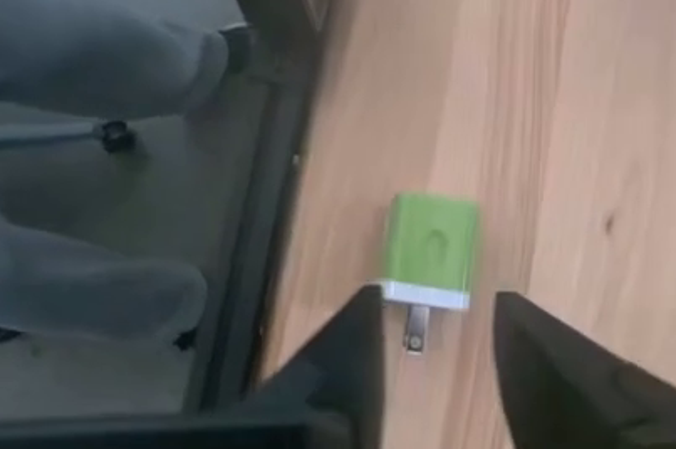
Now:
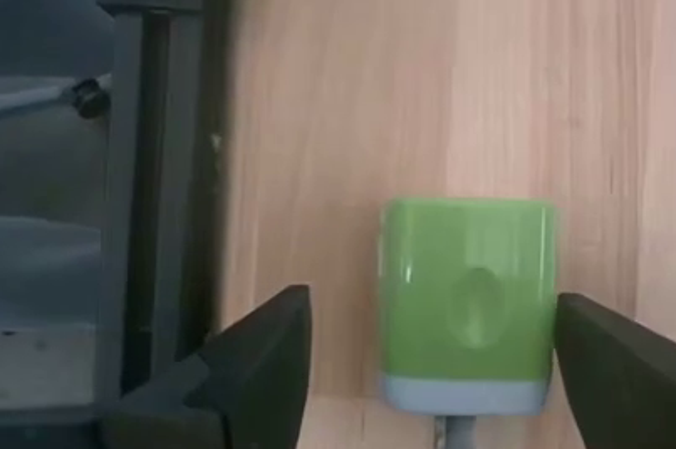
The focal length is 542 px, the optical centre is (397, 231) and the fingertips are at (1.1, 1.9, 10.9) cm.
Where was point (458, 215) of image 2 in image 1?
[431, 203]
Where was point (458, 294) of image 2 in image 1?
[425, 241]
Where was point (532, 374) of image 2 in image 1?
[462, 287]
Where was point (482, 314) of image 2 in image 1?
[436, 253]
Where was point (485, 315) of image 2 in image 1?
[438, 254]
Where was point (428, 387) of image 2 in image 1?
[404, 285]
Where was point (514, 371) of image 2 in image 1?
[452, 284]
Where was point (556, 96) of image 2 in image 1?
[495, 155]
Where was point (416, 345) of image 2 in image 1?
[399, 265]
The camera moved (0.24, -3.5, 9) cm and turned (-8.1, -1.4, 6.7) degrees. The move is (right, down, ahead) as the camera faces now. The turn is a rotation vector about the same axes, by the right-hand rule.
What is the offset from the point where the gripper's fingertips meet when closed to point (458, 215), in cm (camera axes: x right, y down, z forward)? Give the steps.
Match in image 1: (431, 203)
Lens distortion: small
With the camera's turn undone = (431, 203) rotated by (8.1, 1.4, -6.7) degrees = (437, 120)
Parallax in y = 120 − 215 = -95 px
Pixels from centre = 120 − 231 = -111 px
Depth = (focal length × move down − pixels from centre × move ahead) ÷ parallax = (542 × (-3.5) − (-111) × 9) ÷ (-95) = (-1897 − (-999)) ÷ (-95) = -898 ÷ (-95) = 9.5 cm
Right of the camera = (x − centre x) × depth ÷ focal length = (458 − 397) × 9.5 ÷ 542 = 1.1 cm
Down from the camera = (y − centre y) × depth ÷ focal length = (215 − 231) × 9.5 ÷ 542 = -0.3 cm
Offset = (right, down, depth) − fingertips = (1.1, -0.3, 9.5) − (1.1, 1.9, 10.9) = (0.0, -2.2, -1.4) cm
Would closing now pinch that exact spot? no
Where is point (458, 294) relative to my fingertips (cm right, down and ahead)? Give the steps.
Match in image 1: (425, 241)
Lens distortion: small
With the camera's turn undone = (425, 241) rotated by (8.1, 1.4, -6.7) degrees = (435, 160)
Parallax in y = 160 − 294 = -134 px
Pixels from centre = 160 − 231 = -71 px
Depth = (focal length × move down − pixels from centre × move ahead) ÷ parallax = (542 × (-3.5) − (-71) × 9) ÷ (-134) = (-1897 − (-639)) ÷ (-134) = -1258 ÷ (-134) = 9.4 cm
Right of the camera = (x − centre x) × depth ÷ focal length = (458 − 397) × 9.4 ÷ 542 = 1.1 cm
Down from the camera = (y − centre y) × depth ÷ focal length = (294 − 231) × 9.4 ÷ 542 = 1.1 cm
Offset = (right, down, depth) − fingertips = (1.1, 1.1, 9.4) − (1.1, 1.9, 10.9) = (0.0, -0.8, -1.5) cm
Would closing now pinch that exact spot? maybe
